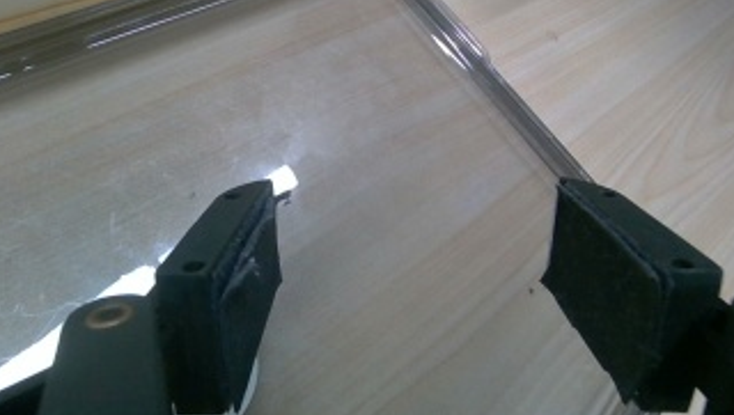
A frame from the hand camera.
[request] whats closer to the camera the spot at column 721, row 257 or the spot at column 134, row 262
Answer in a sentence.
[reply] The spot at column 134, row 262 sits closer.
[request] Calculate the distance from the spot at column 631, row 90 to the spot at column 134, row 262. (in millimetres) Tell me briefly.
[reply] approx 219 mm
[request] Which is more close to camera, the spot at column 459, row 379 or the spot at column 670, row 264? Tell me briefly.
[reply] Should be the spot at column 670, row 264.
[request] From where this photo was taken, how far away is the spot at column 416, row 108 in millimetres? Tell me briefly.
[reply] 177 mm.
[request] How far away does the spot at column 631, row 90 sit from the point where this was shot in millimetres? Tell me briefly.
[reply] Looks like 227 mm.
